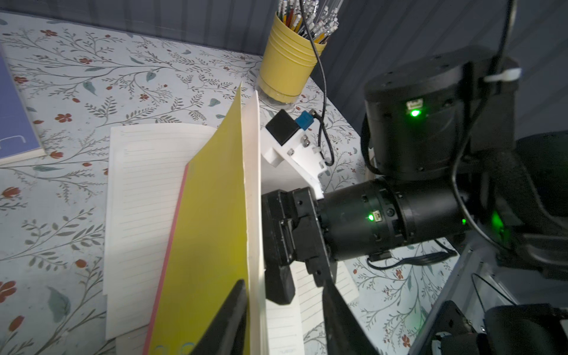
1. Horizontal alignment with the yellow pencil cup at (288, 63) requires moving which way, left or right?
Right.
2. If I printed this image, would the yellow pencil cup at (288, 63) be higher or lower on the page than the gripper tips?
Higher.
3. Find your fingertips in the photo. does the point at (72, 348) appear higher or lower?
Lower.
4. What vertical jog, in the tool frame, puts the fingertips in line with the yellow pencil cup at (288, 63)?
0.098 meters up.
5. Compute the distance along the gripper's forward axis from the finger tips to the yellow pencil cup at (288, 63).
0.392 meters.
